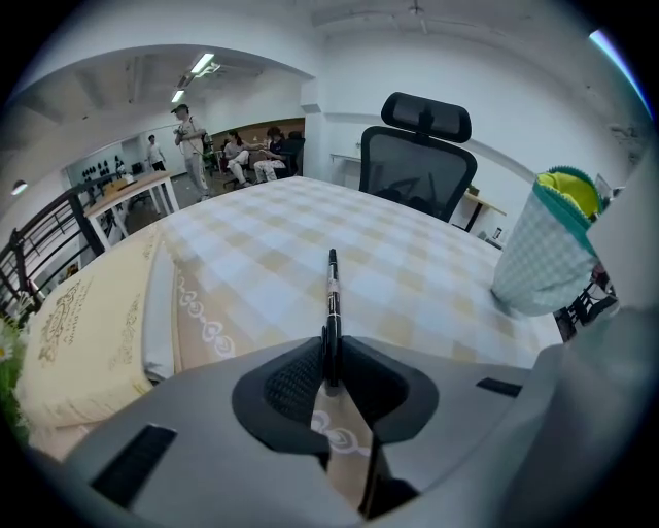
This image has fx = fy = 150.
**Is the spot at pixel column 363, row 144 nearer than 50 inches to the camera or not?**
yes

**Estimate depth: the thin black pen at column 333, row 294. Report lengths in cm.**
roughly 15.0 centimeters

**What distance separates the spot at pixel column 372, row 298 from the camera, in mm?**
roughly 157 millimeters

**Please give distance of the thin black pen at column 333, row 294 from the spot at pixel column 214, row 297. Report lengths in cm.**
roughly 12.1 centimeters

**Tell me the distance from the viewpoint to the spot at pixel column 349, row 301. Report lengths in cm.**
roughly 15.2 centimeters

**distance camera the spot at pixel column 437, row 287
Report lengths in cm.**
roughly 17.6 centimeters

